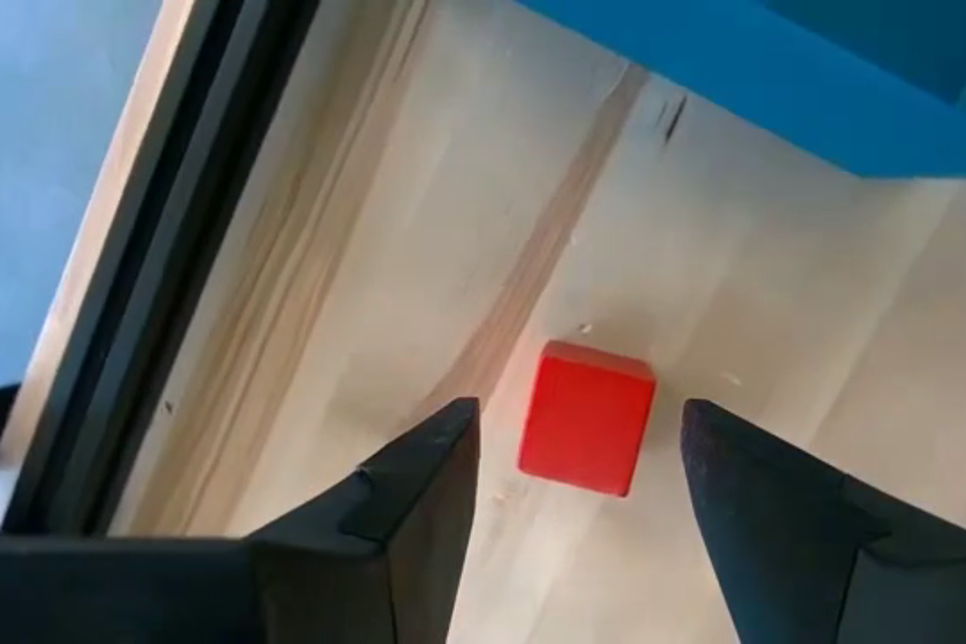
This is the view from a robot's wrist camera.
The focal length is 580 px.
lateral correction for the red cube ... right by 0.3 cm
